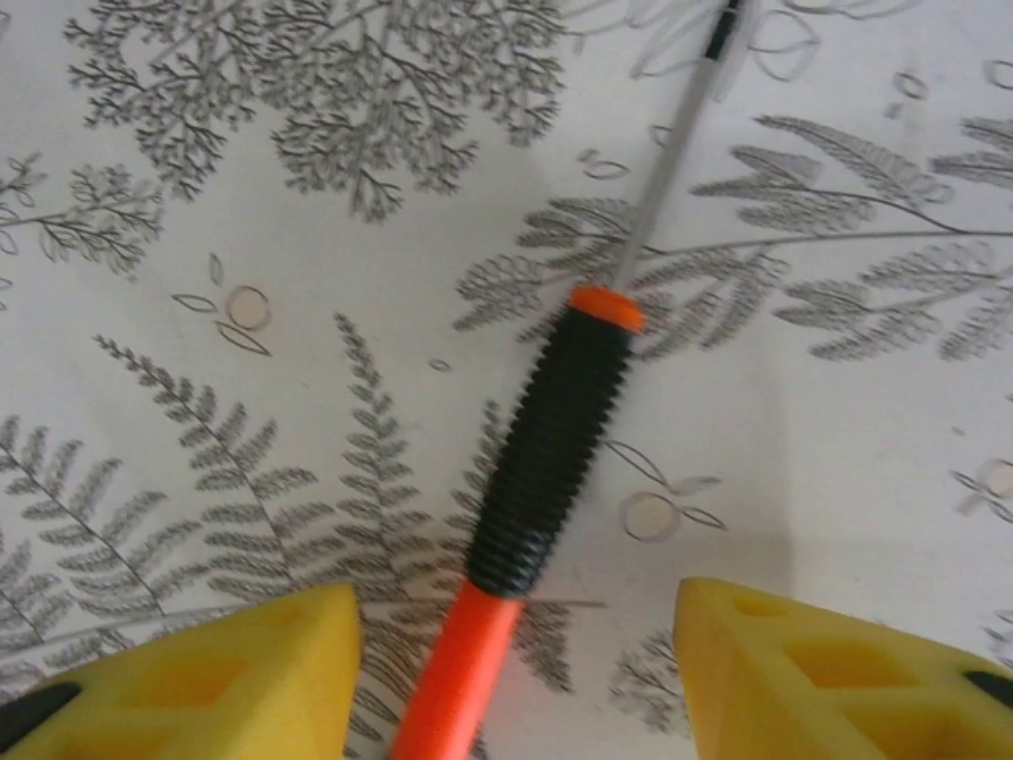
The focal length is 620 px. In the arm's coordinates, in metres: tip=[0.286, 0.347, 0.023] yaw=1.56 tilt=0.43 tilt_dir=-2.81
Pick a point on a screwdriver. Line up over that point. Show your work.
Screwdriver: pixel (546, 452)
Spot straight below the gripper: (519, 615)
Error right in the picture ≈ 0.005 m
Error up in the picture ≈ 0.025 m
Picture right, in the arm's axes = (cos(yaw), sin(yaw)) = (cos(1.56), sin(1.56)) = (0.011, 1.000)
Picture up, in the arm's axes = (-sin(yaw), cos(yaw)) = (-1.000, 0.011)
Move = error right · picture right + error up · picture up = 0.005 · (0.011, 1.000) + 0.025 · (-1.000, 0.011) = (-0.025, 0.005) m
Goal = tip + move = (0.286, 0.347) + (-0.025, 0.005) = (0.261, 0.352) m
Length of the move = √((-0.025)² + 0.005²) = 0.025 m
Lined up already (within 0.02 m)? 0.025 ≥ 0.02, so no
